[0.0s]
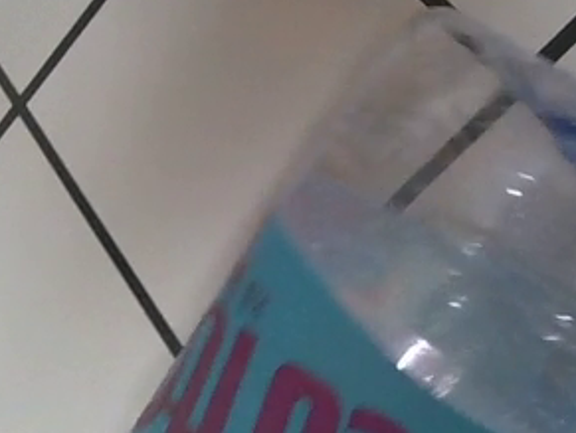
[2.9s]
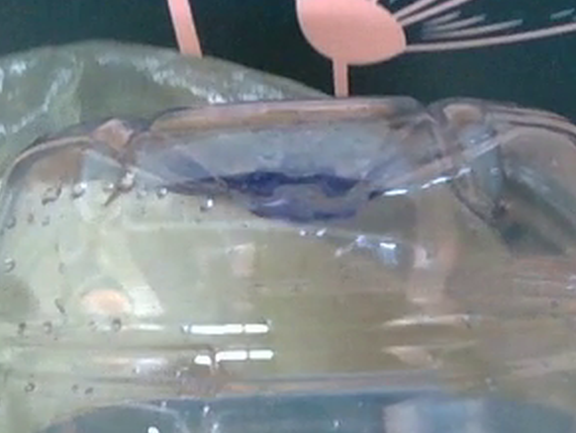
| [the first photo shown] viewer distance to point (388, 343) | 8.8 cm |
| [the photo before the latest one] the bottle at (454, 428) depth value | 8.2 cm |
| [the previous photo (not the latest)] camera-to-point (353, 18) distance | 17.4 cm |
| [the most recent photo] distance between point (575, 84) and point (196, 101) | 18.4 cm |
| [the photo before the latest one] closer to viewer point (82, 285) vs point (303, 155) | point (303, 155) |
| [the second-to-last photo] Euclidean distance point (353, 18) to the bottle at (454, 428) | 11.3 cm |
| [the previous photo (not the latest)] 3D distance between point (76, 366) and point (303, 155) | 8.6 cm |
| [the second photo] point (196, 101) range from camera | 17.5 cm |
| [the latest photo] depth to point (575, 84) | 30.1 cm |
